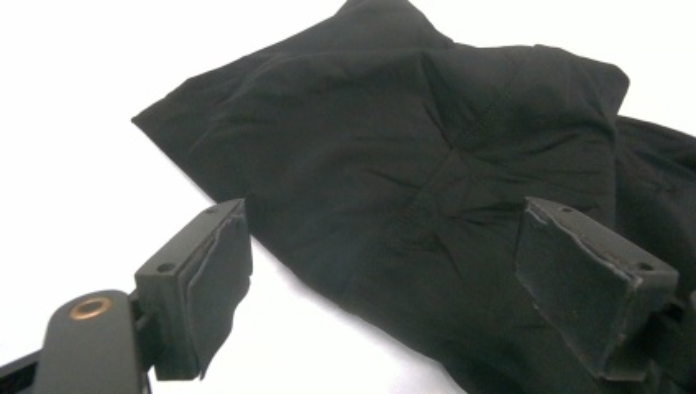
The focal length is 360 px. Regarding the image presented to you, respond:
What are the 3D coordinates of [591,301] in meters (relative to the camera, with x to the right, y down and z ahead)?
(0.048, 0.021, 0.070)

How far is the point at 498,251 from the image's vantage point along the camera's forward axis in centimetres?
15.1

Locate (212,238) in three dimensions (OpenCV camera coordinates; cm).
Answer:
(-2.9, 0.9, 7.7)

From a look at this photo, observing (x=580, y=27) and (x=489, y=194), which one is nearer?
(x=489, y=194)

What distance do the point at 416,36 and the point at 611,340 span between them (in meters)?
0.177

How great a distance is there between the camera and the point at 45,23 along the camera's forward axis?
168 mm

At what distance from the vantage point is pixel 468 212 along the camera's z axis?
16.1cm

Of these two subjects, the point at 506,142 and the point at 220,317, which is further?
the point at 506,142

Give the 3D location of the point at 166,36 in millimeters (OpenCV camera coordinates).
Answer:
(-93, -82, 182)

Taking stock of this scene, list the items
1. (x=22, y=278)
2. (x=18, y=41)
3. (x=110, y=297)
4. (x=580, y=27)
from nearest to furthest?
(x=110, y=297) → (x=22, y=278) → (x=18, y=41) → (x=580, y=27)

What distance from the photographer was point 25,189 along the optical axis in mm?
134

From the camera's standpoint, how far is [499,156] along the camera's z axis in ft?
0.584

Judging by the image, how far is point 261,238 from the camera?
0.144 m

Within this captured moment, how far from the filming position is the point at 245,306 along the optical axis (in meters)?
0.134

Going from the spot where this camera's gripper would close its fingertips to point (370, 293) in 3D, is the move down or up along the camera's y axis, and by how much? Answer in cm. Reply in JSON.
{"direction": "down", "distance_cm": 3.1}

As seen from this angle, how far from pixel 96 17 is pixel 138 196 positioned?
0.105 m

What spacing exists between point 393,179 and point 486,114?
6.3 centimetres

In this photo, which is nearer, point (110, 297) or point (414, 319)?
point (110, 297)

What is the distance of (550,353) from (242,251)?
0.410 feet

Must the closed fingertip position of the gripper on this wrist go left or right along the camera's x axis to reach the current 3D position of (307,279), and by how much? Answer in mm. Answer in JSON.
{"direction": "left", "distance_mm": 26}

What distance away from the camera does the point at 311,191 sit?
0.153m

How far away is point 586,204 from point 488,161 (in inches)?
2.06

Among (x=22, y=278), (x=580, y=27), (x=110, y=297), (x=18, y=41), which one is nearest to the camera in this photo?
(x=110, y=297)

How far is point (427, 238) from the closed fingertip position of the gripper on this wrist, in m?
0.046

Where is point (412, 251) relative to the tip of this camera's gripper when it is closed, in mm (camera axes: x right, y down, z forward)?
(17, 15, 36)

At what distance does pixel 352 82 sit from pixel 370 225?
0.076 metres

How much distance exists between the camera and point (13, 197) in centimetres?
13.2
